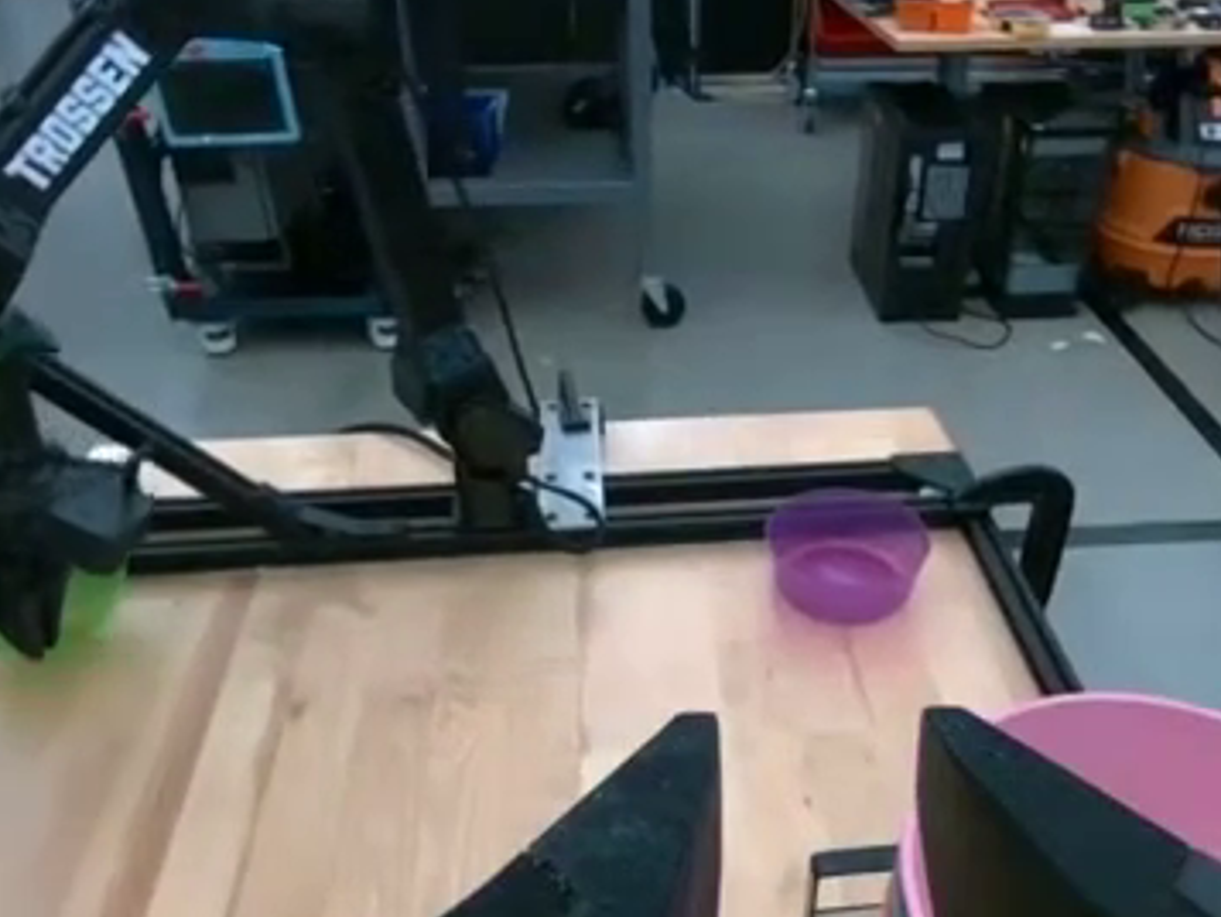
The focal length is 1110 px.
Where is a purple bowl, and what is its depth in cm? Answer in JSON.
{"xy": [849, 538], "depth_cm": 83.7}
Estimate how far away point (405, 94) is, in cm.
70.3
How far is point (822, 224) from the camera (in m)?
3.696
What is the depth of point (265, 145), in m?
2.566
